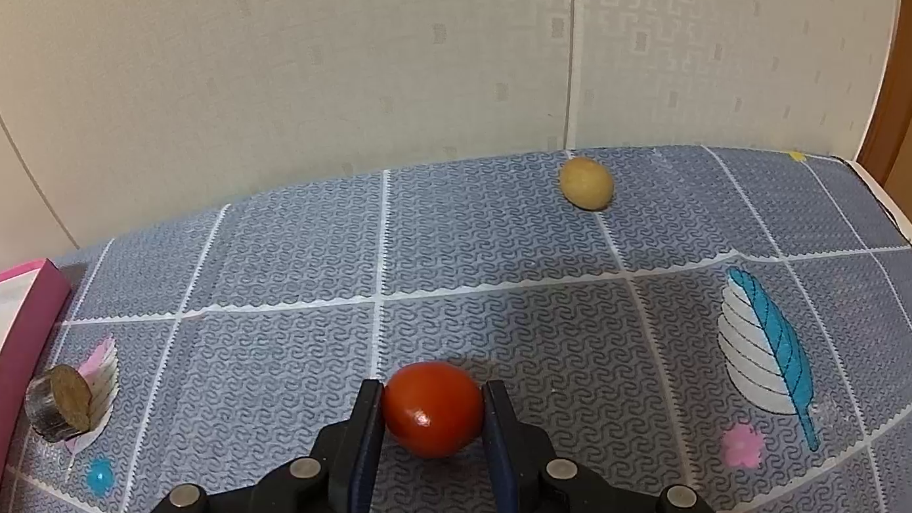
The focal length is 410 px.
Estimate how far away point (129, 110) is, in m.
0.175
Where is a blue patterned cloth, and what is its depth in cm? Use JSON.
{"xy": [499, 255], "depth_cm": 18.6}
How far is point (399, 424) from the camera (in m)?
0.107
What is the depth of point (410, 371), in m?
0.113
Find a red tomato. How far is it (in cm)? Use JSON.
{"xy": [433, 408], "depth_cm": 10.5}
